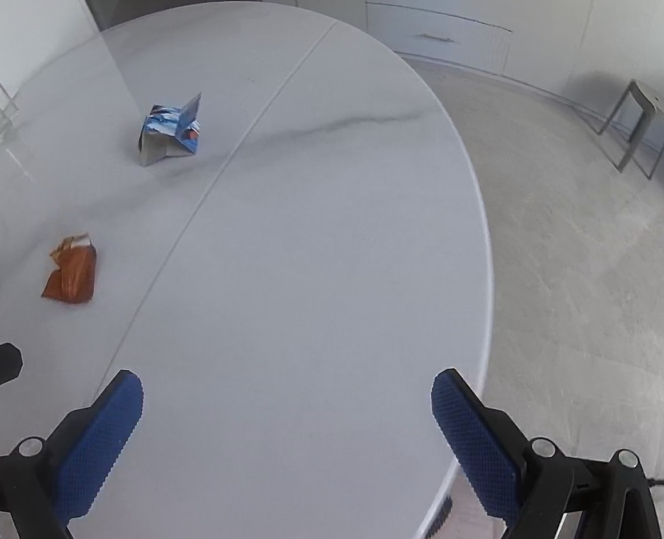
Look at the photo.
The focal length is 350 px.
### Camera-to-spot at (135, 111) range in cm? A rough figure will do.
About 37 cm

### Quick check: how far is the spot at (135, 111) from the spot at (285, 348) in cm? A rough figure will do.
About 37 cm

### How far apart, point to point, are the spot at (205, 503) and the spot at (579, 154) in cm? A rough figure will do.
About 190 cm

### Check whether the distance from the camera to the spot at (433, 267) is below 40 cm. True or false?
True

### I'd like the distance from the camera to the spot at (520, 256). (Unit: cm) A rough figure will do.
About 109 cm

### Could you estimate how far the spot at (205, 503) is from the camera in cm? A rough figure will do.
About 17 cm

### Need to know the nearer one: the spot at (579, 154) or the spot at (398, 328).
The spot at (398, 328)

